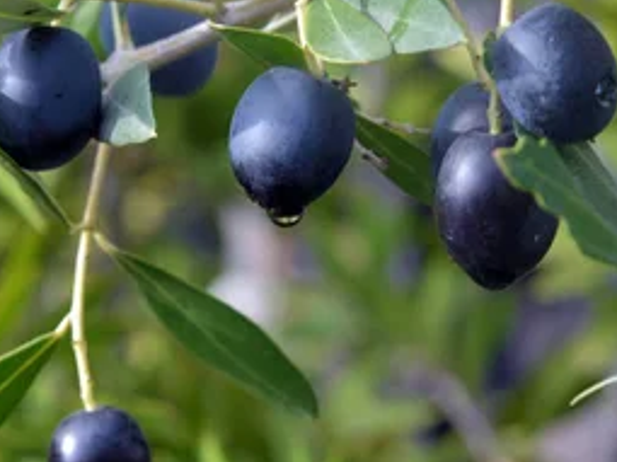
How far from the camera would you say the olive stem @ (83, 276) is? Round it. about 33 cm
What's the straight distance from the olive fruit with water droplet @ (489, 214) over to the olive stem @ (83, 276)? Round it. about 7 cm
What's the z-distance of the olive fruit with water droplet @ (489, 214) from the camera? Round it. about 30 cm
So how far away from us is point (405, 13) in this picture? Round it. about 31 cm
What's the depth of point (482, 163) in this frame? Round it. about 30 cm
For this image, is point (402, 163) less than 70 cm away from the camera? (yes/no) yes
